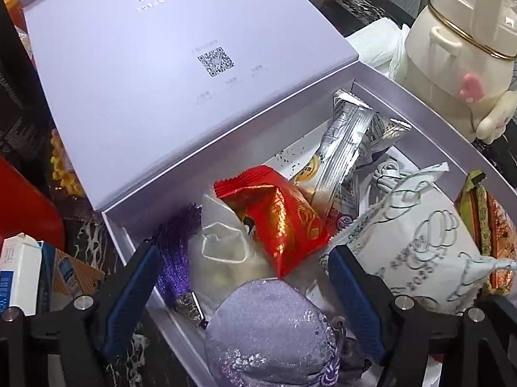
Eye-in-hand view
Can you tell whether the red foil packet is broader than 7 cm?
Options: No | Yes
=> No
Order the lilac drawstring pouch and the red foil packet by distance to the camera: which is closest?
Options: the red foil packet | the lilac drawstring pouch
=> the lilac drawstring pouch
